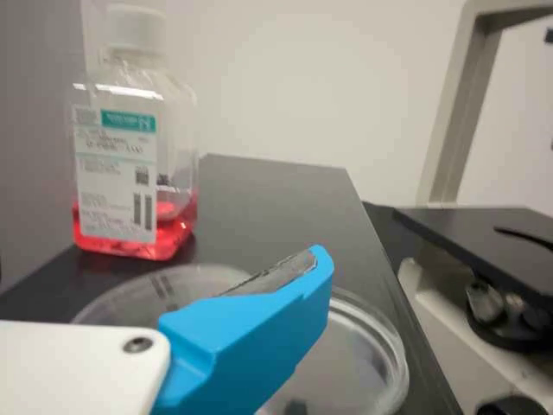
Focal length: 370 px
Give me the direct distance from pixel (151,233) to the dish at (371,354). Use a full sentence.
The real-world distance between pixel (151,233) and the dish at (371,354) is approximately 6.8 inches.
